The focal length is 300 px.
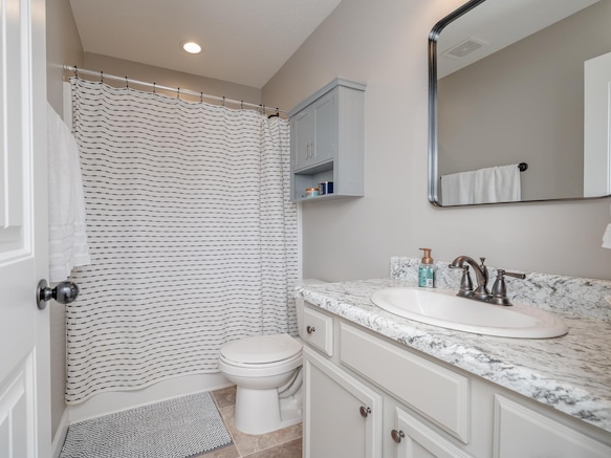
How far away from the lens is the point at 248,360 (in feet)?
5.17

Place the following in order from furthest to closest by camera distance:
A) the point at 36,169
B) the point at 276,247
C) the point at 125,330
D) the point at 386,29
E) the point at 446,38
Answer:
the point at 276,247
the point at 125,330
the point at 386,29
the point at 446,38
the point at 36,169

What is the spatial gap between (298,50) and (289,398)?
2.50m

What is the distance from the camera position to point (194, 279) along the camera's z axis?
2.00 metres

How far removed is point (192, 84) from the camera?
9.00 feet

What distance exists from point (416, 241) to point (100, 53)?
9.23 ft

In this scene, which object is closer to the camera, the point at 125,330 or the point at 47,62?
the point at 47,62

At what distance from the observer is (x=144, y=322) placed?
6.12ft

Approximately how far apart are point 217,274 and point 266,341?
1.90ft

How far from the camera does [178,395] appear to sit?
1.99 meters

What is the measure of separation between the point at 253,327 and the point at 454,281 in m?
1.45

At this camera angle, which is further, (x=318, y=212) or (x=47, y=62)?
(x=318, y=212)

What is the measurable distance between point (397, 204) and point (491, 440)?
3.40 ft

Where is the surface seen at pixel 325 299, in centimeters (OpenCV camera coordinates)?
(7, 24, 102)

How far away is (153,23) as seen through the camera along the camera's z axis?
6.73 feet

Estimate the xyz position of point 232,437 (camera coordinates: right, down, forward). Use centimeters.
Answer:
(-40, 112, 160)

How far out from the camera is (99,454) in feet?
4.77

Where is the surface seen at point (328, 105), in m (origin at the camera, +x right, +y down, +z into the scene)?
(0.13, -0.69, 1.69)

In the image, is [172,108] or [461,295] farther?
[172,108]

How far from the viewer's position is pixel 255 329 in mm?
2163

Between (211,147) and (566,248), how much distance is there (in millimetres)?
1909

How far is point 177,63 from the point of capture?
256 centimetres

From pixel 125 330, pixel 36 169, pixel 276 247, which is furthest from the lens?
pixel 276 247
